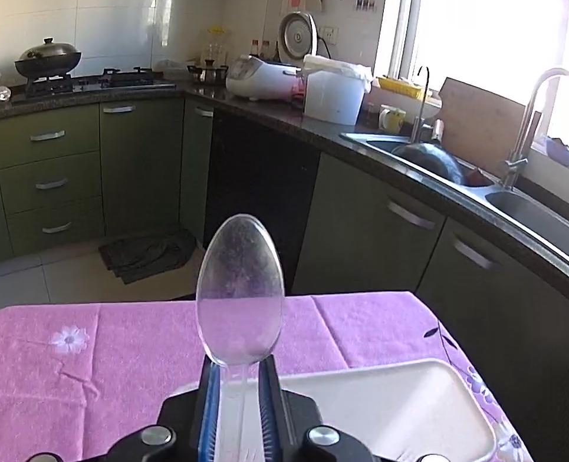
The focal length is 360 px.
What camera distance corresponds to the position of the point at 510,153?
0.920 metres

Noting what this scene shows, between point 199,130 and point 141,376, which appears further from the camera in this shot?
point 199,130

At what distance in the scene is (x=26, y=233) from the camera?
1.342m

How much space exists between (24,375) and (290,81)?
132.9 cm

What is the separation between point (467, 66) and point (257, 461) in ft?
5.055

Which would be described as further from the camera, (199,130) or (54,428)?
(199,130)

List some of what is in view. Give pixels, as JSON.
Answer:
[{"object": "clear plastic spoon", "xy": [240, 293]}]

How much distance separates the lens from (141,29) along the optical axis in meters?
1.722

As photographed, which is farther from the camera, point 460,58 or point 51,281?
point 51,281

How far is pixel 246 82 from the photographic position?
131.8 centimetres

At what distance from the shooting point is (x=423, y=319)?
459mm

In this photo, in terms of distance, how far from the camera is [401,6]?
132.4 centimetres

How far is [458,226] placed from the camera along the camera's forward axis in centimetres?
69.7

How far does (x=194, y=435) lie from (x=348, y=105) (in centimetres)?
123.8

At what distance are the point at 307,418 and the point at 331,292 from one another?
98.9cm

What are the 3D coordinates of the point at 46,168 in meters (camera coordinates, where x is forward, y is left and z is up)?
(1.285, 0.991, 0.298)

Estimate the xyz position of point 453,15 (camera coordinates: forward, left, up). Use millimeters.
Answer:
(1198, -723, 913)

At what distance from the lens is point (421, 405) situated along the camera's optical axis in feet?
0.498
